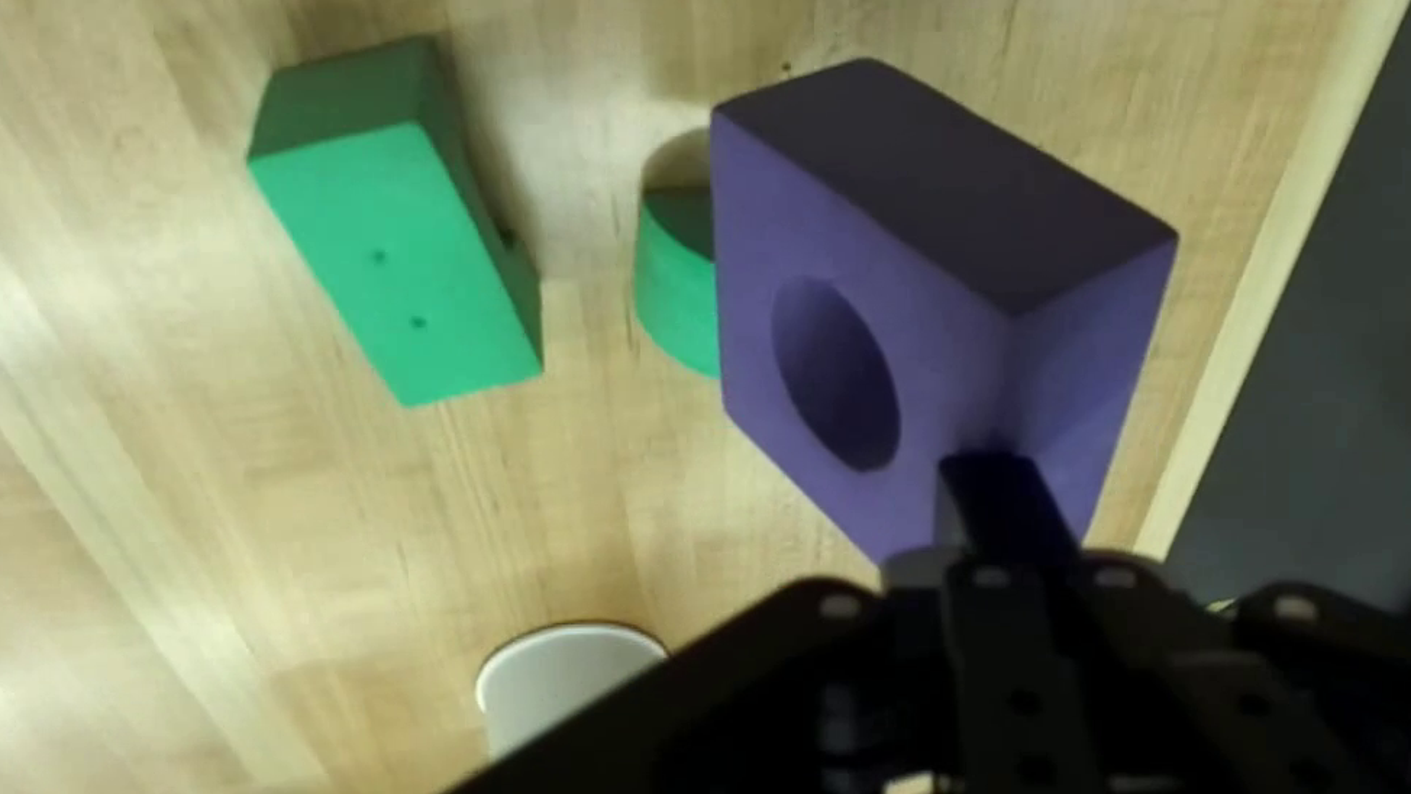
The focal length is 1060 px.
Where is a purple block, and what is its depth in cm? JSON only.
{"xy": [927, 304], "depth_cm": 16.0}
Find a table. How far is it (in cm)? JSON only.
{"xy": [455, 516], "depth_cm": 34.8}
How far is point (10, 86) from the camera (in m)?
0.225
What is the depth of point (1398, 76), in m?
1.519
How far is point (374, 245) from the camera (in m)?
0.229
